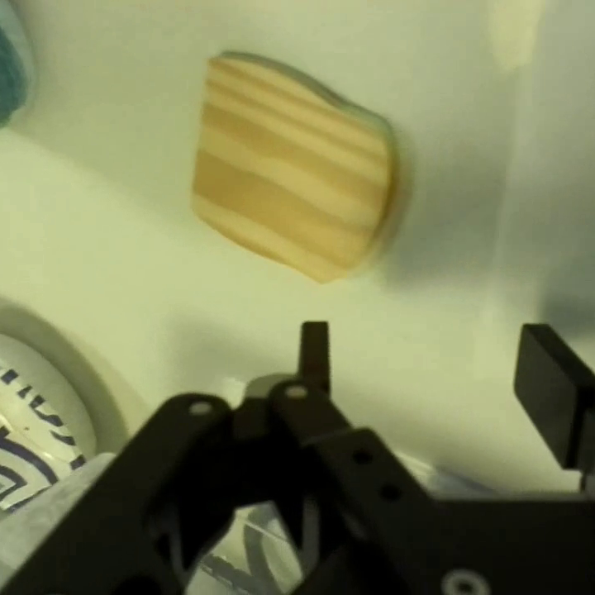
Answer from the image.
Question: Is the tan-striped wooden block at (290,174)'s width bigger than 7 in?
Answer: no

